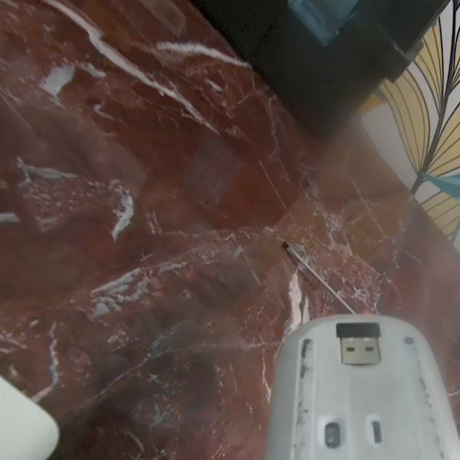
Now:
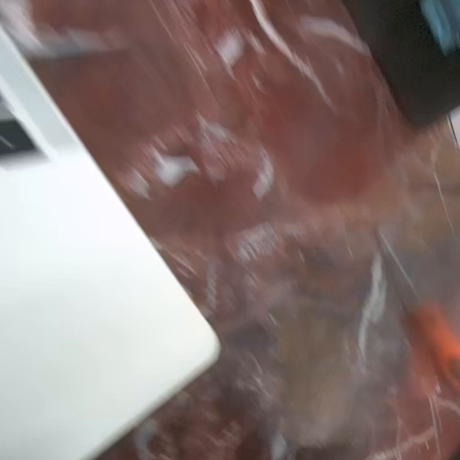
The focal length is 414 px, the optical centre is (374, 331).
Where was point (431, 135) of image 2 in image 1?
[340, 142]
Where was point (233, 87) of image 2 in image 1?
[65, 121]
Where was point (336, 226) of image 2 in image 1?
[232, 253]
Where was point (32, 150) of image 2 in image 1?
out of view
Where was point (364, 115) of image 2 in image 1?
[253, 130]
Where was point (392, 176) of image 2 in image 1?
[299, 188]
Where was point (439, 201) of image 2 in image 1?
[361, 204]
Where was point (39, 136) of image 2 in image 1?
out of view
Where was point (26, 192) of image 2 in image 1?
out of view
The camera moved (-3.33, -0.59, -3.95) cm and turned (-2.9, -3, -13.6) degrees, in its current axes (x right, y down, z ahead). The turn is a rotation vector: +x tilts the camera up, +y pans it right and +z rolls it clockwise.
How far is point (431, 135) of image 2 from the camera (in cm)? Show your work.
In image 1: (340, 142)
Lens distortion: small, but non-square pixels can throw off triangulation
Depth ≈ 51.4 cm
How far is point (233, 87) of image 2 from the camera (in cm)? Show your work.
In image 1: (65, 121)
Lens distortion: small, but non-square pixels can throw off triangulation
Depth ≈ 26.1 cm
